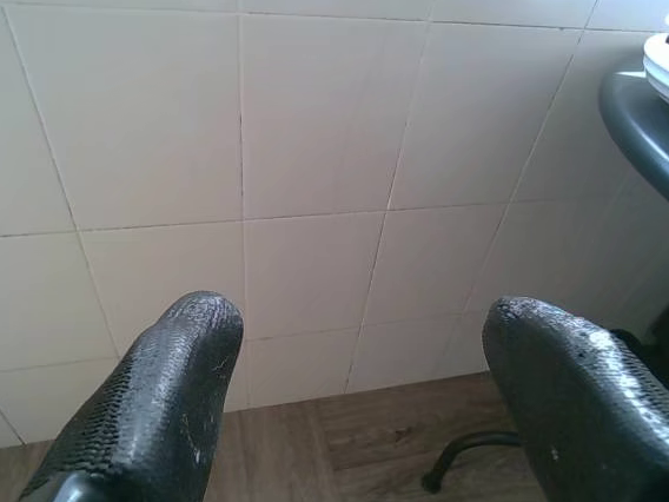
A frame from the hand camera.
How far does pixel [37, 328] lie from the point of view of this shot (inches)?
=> 25.5in
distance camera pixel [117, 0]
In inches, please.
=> 16.1in
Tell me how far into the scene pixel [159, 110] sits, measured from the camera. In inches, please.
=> 19.0in
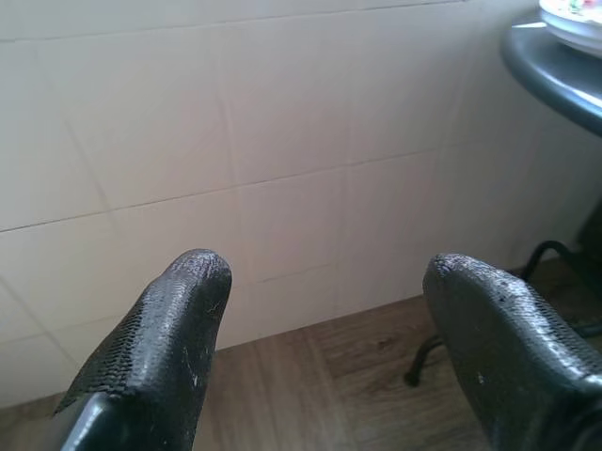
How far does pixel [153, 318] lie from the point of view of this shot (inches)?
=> 2.6in
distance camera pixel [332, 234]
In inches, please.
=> 30.1in
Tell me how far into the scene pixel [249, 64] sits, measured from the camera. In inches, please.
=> 19.4in
